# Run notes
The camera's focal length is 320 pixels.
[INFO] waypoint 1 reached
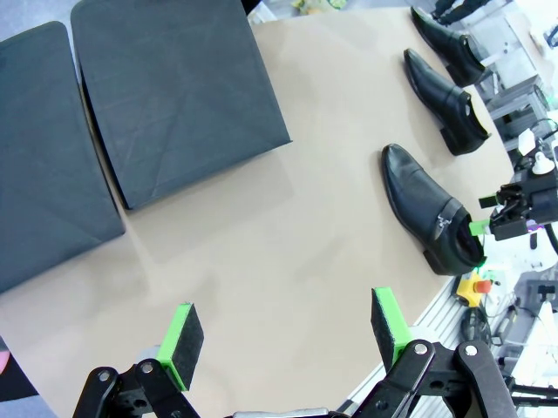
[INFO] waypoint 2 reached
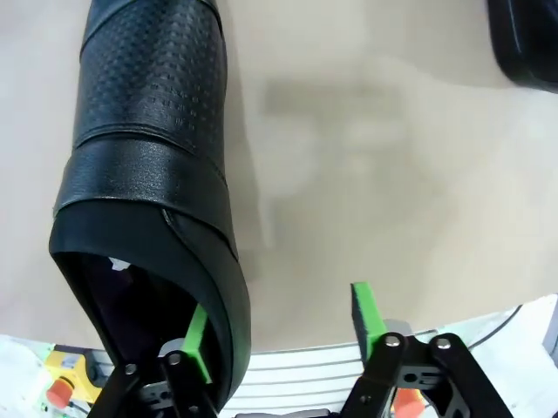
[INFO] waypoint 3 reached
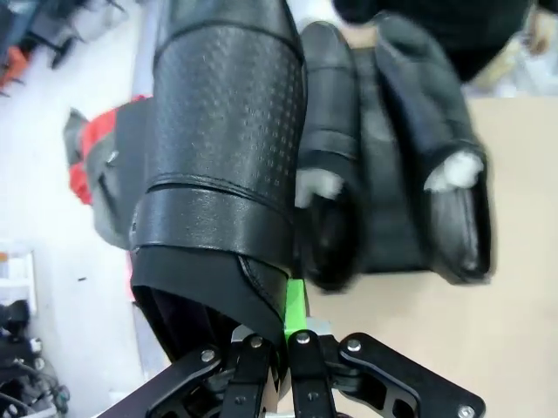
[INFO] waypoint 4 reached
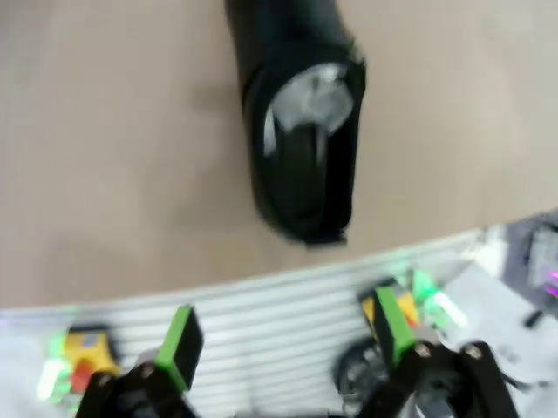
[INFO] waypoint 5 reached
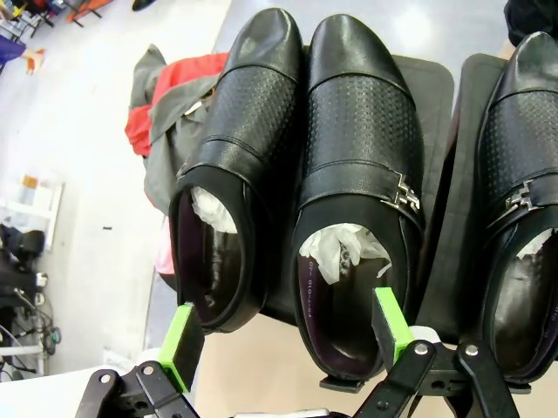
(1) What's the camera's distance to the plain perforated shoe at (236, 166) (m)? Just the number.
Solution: 0.197
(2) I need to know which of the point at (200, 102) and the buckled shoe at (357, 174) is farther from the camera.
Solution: point at (200, 102)
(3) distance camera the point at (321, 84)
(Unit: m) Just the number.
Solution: 0.202
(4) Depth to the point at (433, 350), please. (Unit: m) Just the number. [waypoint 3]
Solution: 0.367
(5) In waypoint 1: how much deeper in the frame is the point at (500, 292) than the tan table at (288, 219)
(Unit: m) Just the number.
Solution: 0.371
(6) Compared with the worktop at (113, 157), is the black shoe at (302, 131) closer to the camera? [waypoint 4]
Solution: yep
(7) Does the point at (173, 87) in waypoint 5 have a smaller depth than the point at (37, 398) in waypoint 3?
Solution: yep
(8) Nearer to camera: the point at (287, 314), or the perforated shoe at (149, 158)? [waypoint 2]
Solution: perforated shoe at (149, 158)
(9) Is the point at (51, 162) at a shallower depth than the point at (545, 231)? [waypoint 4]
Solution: yep
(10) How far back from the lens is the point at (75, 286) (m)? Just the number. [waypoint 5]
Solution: 1.711
